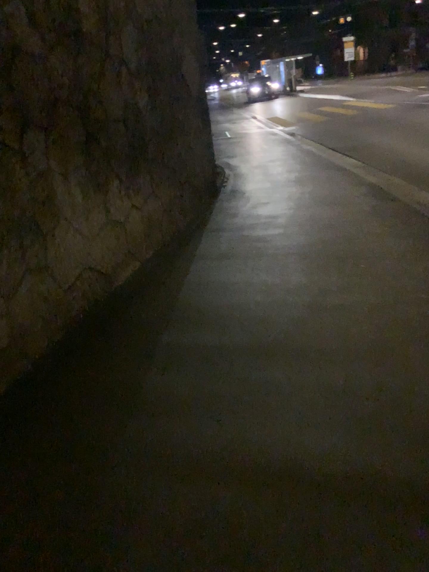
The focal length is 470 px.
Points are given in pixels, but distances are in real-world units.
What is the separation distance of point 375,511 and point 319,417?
53 cm

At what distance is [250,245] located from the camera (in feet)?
14.5

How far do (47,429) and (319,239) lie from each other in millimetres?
2989

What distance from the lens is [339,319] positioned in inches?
118

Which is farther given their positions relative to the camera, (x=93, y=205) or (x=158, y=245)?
(x=158, y=245)

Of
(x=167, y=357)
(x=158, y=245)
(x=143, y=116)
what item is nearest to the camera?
(x=167, y=357)

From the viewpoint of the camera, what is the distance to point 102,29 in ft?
12.1

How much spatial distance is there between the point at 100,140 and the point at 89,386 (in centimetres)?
198

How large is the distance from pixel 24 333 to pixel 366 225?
10.8ft

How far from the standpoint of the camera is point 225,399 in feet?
7.68

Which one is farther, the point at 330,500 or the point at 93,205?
the point at 93,205

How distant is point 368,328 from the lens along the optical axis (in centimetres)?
286

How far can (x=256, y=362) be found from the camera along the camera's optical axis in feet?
8.63

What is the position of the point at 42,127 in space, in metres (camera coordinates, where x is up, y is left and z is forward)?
(0.95, 1.07, 2.95)

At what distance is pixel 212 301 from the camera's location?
134 inches

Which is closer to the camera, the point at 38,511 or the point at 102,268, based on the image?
the point at 38,511

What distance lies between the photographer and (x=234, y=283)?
12.0ft

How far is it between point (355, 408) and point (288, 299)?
1234mm

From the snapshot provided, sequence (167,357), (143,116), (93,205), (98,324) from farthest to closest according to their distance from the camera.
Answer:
(143,116)
(93,205)
(98,324)
(167,357)

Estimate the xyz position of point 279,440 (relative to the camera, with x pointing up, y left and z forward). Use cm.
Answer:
(-70, -29, 205)

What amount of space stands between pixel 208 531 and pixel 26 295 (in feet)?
5.81

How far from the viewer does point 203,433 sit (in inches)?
84.1

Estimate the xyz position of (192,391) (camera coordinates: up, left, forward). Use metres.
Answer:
(-0.57, 0.11, 2.44)
